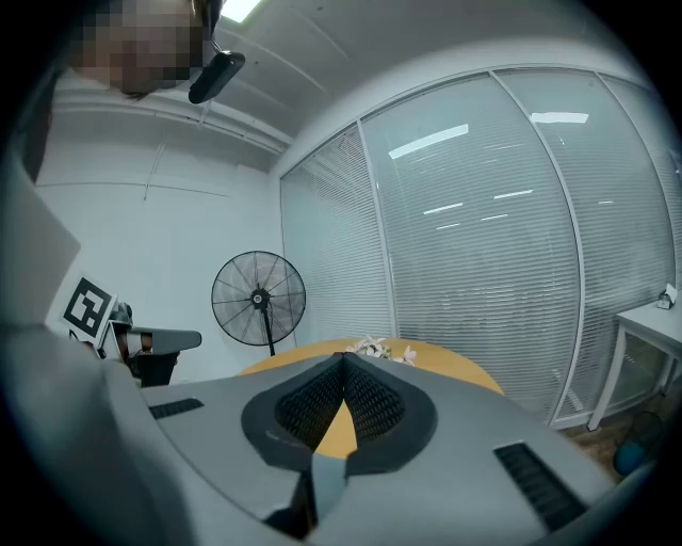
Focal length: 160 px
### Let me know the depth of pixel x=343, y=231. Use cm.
115.4

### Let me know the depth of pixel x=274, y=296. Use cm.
124.9

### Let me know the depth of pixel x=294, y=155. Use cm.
147.3

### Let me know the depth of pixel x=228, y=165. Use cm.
137.4

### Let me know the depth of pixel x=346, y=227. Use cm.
113.5

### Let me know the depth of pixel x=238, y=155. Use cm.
146.4

